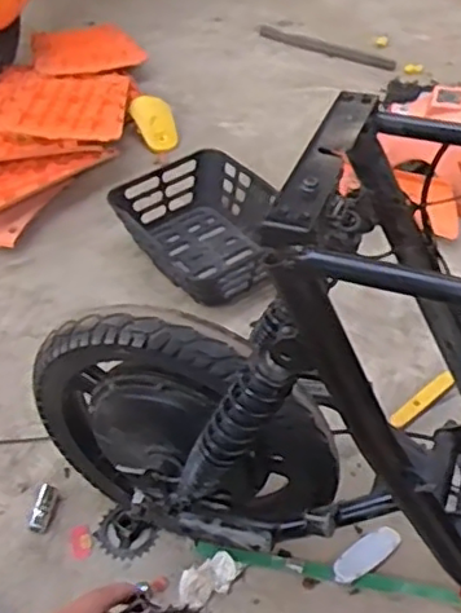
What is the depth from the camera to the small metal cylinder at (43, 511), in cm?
104.5
